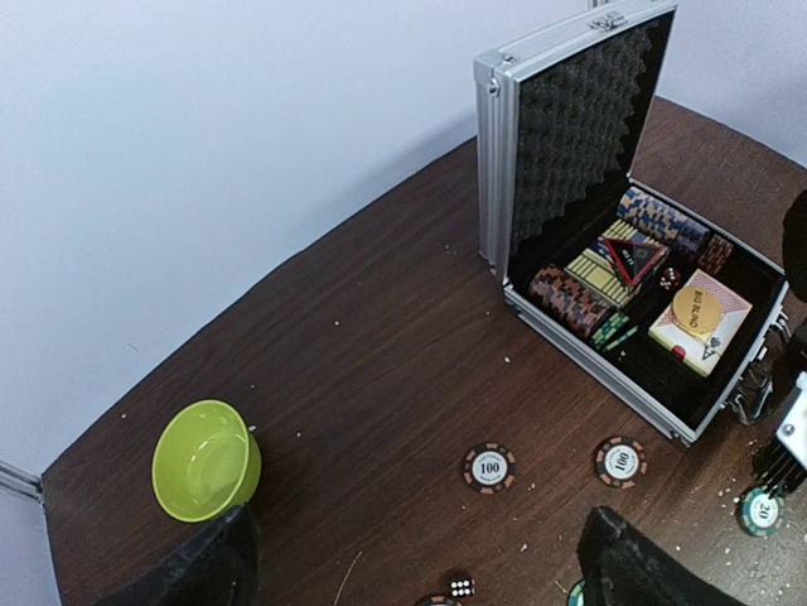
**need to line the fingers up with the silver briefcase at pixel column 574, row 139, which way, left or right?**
Right.

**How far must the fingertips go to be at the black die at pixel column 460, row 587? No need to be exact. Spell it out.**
Twenty-one centimetres.

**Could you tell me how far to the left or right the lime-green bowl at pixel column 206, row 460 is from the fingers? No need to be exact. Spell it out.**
Left: twenty-one centimetres.

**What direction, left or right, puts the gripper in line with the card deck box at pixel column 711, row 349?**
Right.

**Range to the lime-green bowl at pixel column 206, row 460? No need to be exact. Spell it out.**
Thirty-six centimetres.

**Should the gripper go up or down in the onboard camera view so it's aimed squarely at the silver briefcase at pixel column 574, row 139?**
Up.

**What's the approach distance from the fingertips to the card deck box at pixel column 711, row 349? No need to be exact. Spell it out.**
Nineteen centimetres.

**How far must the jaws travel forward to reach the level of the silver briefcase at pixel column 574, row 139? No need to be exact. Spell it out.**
Twenty-seven centimetres.

